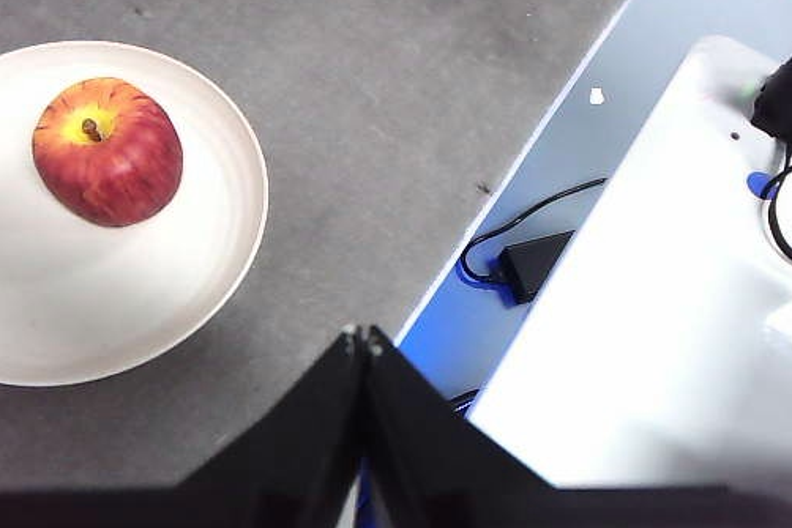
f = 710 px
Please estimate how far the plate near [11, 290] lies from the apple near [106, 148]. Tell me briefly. That's roughly 9.5 centimetres.
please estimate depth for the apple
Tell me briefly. 34.8 centimetres, roughly.
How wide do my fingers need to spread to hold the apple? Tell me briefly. Approximately 7.6 centimetres.
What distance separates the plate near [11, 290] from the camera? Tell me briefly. Maybe 37.2 centimetres.
